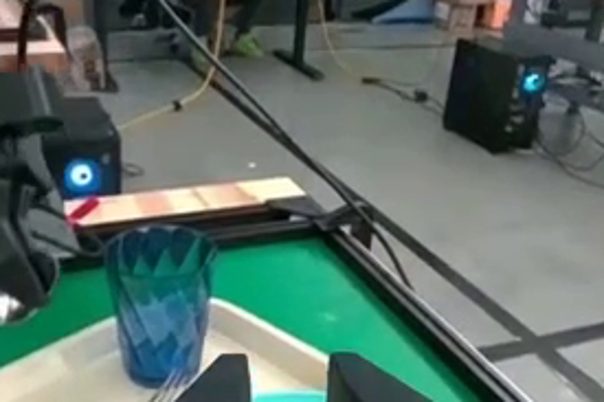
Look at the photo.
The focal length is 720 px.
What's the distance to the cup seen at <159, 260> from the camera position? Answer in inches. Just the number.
23.5
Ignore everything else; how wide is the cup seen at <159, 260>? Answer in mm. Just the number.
72
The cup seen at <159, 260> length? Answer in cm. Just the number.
12.7
